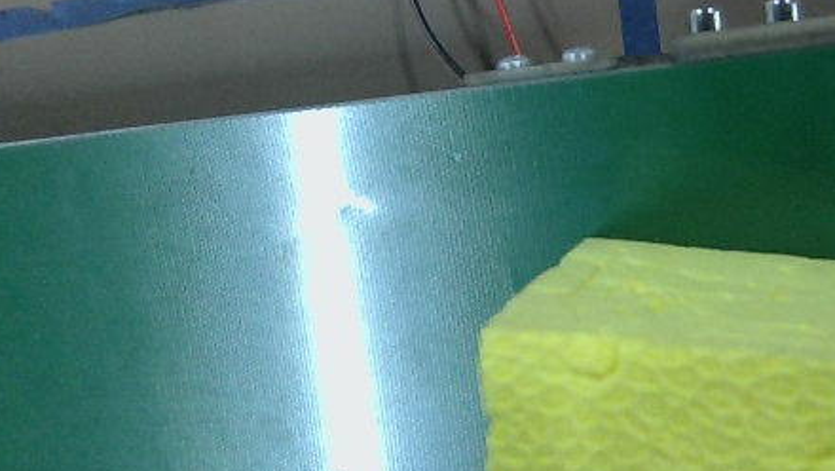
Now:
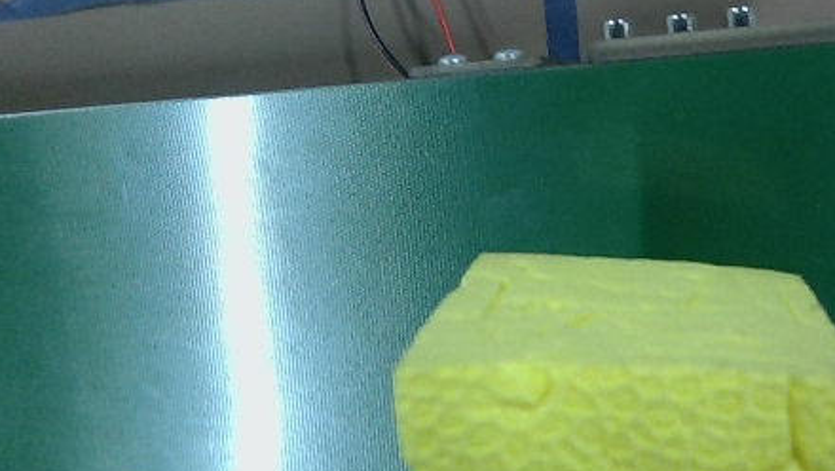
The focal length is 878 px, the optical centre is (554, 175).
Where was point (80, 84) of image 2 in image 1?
[125, 96]
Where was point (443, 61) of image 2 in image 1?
[504, 65]
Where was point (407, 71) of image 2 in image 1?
[466, 75]
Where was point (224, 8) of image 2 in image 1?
[269, 9]
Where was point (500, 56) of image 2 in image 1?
[568, 56]
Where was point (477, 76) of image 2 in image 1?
[544, 81]
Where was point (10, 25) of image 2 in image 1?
[52, 36]
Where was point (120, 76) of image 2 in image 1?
[165, 86]
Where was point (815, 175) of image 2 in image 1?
out of view
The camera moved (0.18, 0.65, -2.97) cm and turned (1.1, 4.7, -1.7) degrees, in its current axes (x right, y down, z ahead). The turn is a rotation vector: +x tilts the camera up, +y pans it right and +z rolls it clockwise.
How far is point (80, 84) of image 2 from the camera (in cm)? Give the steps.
In image 1: (125, 96)
Lens distortion: small
Without the rotation = (125, 96) rotated by (-1.1, -4.7, 1.7) degrees = (35, 95)
Parallax in x = 35 - 80 = -45 px
Pixels from centre = 35 - 554 = -519 px
Depth = (focal length · move right - pixels from centre · move ahead) / parallax = (878 · 0.18 - (-519) · (-2.97)) / (-45) = (158.04 - 1541.43) / (-45) = -1383.39 / (-45) = 30.7 cm
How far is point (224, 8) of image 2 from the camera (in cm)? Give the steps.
In image 1: (269, 9)
Lens distortion: small
Without the rotation = (269, 9) rotated by (-1.1, -4.7, 1.7) degrees = (193, 12)
Parallax in x = 193 - 224 = -31 px
Pixels from centre = 193 - 554 = -361 px
Depth = (focal length · move right - pixels from centre · move ahead) / parallax = (878 · 0.18 - (-361) · (-2.97)) / (-31) = (158.04 - 1072.17) / (-31) = -914.13 / (-31) = 29.5 cm
